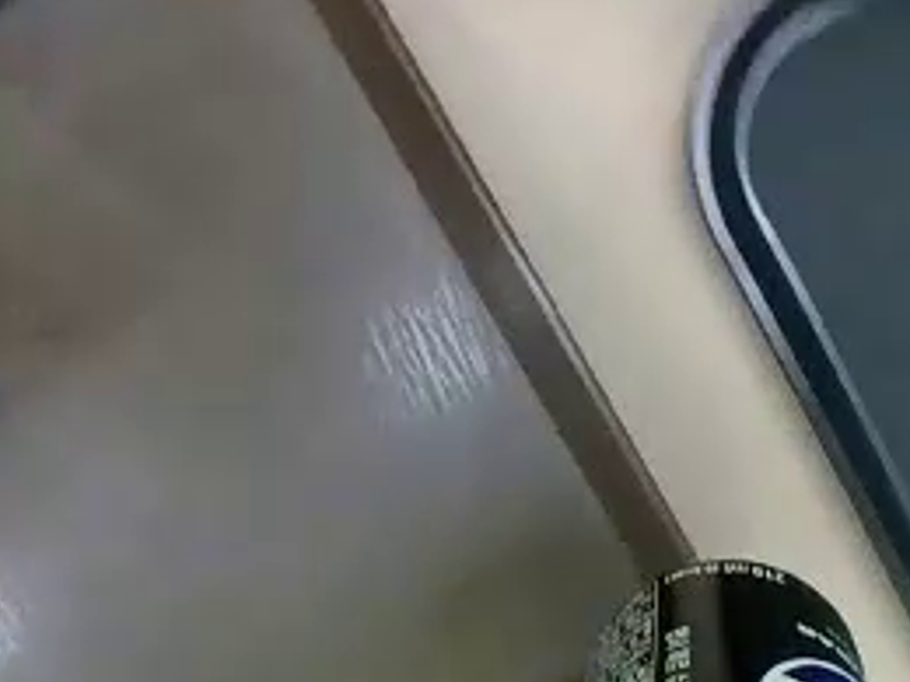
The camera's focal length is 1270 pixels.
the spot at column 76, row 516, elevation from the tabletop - 0 mm
